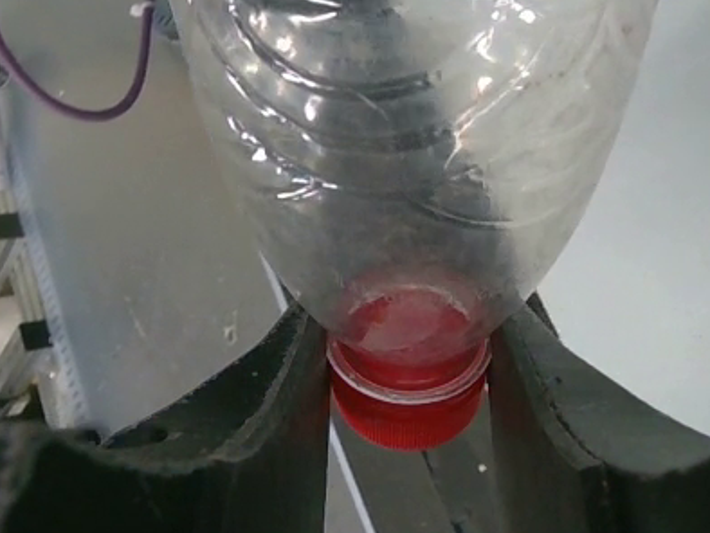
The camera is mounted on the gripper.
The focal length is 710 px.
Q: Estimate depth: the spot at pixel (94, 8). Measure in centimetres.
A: approximately 57.6 cm
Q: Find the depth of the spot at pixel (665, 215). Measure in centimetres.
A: approximately 23.9 cm
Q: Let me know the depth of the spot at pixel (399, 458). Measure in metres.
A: approximately 0.353 m
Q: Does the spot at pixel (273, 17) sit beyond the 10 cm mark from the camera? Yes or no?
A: no
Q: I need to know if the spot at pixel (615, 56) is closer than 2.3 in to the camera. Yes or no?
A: no
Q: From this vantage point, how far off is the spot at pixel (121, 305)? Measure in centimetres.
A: approximately 59.3 cm
